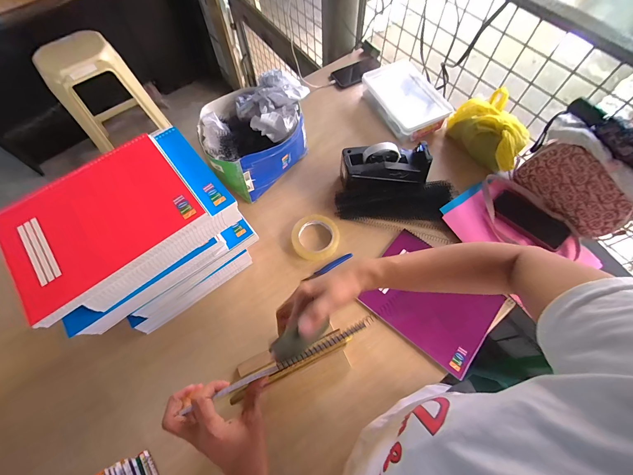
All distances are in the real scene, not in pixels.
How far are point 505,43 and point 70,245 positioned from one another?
3.086 ft

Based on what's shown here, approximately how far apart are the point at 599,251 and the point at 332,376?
0.80 metres

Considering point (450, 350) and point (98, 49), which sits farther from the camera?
point (98, 49)

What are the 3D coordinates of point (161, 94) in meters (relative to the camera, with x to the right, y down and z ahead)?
(-1.268, -1.170, 2.365)

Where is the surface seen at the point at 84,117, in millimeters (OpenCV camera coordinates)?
(-1311, -679, 1633)

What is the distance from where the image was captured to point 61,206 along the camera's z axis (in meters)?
0.43

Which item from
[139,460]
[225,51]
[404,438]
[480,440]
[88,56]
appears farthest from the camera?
[225,51]

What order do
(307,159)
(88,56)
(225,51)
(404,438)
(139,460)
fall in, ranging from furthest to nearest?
1. (225,51)
2. (88,56)
3. (307,159)
4. (139,460)
5. (404,438)

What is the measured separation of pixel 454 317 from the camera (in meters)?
0.66

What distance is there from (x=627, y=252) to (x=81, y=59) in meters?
2.31

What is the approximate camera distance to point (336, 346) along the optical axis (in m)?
0.47

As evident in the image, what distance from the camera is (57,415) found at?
1.771 ft

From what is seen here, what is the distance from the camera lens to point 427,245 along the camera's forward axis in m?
0.65

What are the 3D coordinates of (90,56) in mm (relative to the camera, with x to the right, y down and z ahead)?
(-1147, -921, 1471)

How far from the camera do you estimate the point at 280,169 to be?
0.69 metres

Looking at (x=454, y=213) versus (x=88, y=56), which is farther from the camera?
(x=88, y=56)

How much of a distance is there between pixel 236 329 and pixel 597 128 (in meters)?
0.82

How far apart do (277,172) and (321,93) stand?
0.35m

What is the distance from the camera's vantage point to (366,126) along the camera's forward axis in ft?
2.75

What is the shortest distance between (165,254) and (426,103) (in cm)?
75.8

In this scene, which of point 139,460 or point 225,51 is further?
point 225,51

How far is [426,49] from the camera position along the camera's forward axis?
0.82 m

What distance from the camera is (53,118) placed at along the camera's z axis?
1881mm
